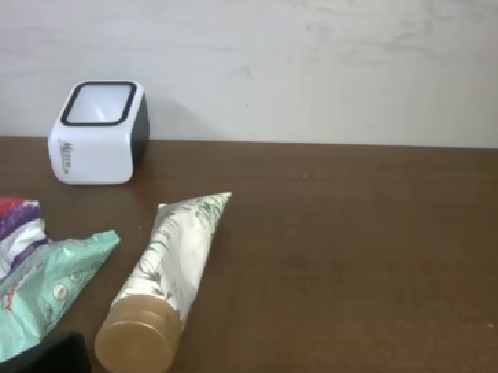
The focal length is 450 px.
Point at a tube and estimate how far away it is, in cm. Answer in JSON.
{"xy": [137, 338], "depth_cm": 26.9}
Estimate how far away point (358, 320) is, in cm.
33.8
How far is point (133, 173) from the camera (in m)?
0.51
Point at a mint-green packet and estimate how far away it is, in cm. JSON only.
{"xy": [18, 316], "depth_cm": 28.0}
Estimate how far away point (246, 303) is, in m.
0.35
